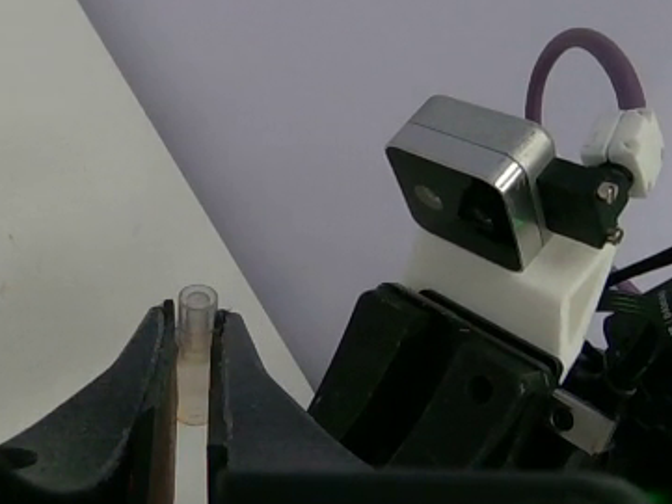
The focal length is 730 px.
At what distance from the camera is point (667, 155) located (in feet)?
2.247

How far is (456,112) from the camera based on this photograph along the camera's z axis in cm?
21.0

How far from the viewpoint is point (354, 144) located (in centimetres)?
76.2

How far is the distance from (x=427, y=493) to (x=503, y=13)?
70.6 cm

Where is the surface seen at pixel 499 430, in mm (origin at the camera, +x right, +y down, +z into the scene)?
(42, 46, 197)

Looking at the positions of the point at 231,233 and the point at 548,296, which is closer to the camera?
the point at 548,296

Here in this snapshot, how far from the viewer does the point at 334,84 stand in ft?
2.454

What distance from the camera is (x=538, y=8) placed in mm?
677

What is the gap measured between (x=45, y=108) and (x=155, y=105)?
0.606 feet

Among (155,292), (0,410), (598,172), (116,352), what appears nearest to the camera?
(598,172)

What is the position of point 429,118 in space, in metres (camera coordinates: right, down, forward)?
(0.026, -0.038, 0.212)

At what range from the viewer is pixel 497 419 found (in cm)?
19.8

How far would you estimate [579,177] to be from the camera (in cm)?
19.5

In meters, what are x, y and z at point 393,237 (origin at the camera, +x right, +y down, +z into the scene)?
(0.058, -0.016, 0.781)

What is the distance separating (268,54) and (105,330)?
0.342m

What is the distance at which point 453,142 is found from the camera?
0.666 ft

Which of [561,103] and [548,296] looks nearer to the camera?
[548,296]

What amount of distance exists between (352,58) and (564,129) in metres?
0.211

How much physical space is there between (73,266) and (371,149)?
0.327 m

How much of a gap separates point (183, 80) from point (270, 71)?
0.344ft

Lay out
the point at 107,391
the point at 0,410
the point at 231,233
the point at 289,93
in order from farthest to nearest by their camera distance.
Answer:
the point at 231,233 → the point at 289,93 → the point at 0,410 → the point at 107,391

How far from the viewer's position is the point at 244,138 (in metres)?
0.794

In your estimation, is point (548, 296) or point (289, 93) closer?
point (548, 296)
